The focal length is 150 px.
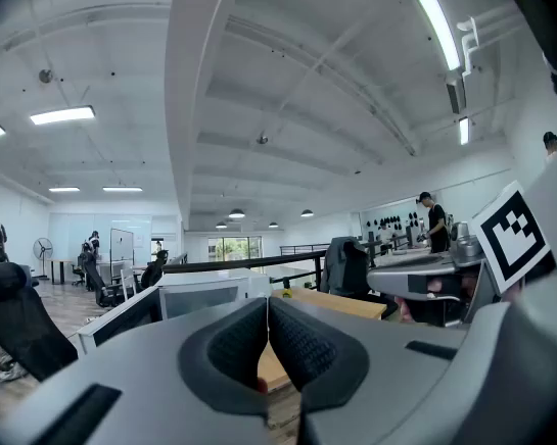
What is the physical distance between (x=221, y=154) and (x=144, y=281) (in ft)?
11.848

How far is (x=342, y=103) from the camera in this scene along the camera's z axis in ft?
8.815

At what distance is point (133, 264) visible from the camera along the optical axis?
3915 millimetres

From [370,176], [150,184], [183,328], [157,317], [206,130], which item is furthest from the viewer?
[370,176]

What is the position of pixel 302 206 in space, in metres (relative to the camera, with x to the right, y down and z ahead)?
(1.118, -0.753, 7.302)

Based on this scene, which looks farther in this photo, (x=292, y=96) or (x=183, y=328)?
(x=292, y=96)

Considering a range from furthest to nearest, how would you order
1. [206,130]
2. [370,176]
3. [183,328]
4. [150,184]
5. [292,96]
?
[370,176], [150,184], [206,130], [292,96], [183,328]

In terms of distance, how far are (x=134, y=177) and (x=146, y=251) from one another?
262.7 centimetres

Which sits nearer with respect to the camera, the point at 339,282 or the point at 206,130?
the point at 339,282

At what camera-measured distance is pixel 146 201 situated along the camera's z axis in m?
4.480

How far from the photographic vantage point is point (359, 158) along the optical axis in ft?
16.232

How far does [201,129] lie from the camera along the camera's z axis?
296.8 centimetres

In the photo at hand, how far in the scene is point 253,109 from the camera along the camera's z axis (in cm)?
272.6

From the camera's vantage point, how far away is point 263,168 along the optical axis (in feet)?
16.459

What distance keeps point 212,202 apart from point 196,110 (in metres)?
4.186

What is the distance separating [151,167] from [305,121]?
4.611 m

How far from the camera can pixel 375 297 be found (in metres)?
1.553

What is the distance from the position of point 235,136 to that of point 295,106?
5.229 ft

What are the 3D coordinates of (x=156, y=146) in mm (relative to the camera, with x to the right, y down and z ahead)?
(-3102, -1993, 3077)

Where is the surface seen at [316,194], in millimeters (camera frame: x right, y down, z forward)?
(1803, -1337, 7237)

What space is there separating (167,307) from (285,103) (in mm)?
3462

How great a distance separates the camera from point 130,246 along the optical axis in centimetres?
384.1

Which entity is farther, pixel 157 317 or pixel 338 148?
pixel 338 148
